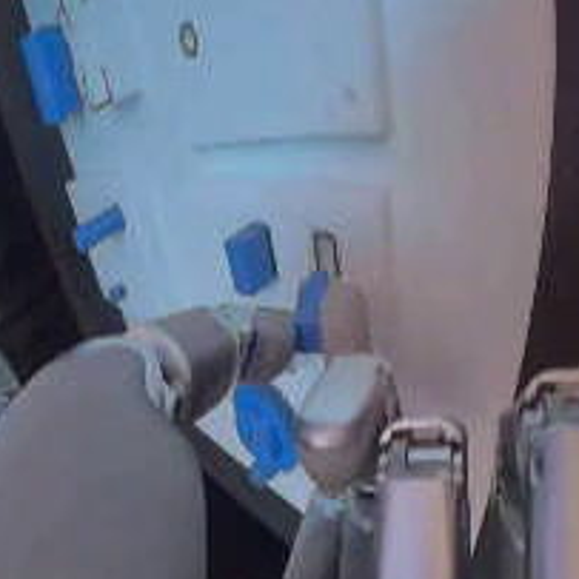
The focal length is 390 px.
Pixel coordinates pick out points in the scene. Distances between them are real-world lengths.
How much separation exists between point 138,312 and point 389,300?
0.234m

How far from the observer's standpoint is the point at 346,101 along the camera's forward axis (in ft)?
0.398

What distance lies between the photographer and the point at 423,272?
13.1 cm

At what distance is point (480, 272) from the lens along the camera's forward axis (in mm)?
116

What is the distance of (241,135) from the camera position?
0.518 ft

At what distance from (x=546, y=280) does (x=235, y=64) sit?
0.125 metres

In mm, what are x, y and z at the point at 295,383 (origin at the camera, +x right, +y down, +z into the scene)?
(3, 41, 211)

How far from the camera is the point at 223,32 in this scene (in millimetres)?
142

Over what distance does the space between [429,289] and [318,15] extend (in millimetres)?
81

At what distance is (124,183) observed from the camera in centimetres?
25.7

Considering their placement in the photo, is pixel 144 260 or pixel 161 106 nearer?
pixel 161 106

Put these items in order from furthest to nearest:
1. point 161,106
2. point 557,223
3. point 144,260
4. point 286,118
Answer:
point 144,260 > point 161,106 > point 286,118 > point 557,223

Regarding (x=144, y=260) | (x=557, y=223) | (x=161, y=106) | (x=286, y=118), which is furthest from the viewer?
(x=144, y=260)

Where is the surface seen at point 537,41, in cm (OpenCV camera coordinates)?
(6.2, -5.3, 8.2)

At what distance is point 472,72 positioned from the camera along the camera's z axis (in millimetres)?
97

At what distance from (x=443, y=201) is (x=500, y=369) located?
5.0 cm

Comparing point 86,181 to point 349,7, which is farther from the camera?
point 86,181

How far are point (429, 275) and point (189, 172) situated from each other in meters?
0.130

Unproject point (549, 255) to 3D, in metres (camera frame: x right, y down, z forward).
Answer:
(0.076, -0.011, 0.101)

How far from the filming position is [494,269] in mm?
113

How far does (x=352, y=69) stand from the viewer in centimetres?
11.6

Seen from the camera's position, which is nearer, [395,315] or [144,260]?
[395,315]

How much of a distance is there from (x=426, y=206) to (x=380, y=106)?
0.029m
